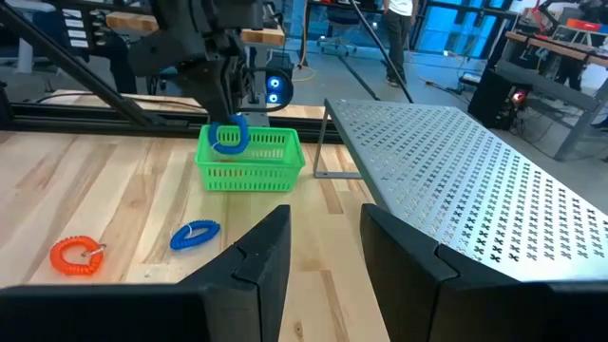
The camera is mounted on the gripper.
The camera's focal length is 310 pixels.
For the fingers to line up with the green tray @ [260, 170], the hand should shift 7 centimetres to the left.
Counting only the direction the gripper points, the green tray @ [260, 170] is ahead of the jaw tips by 31 centimetres.
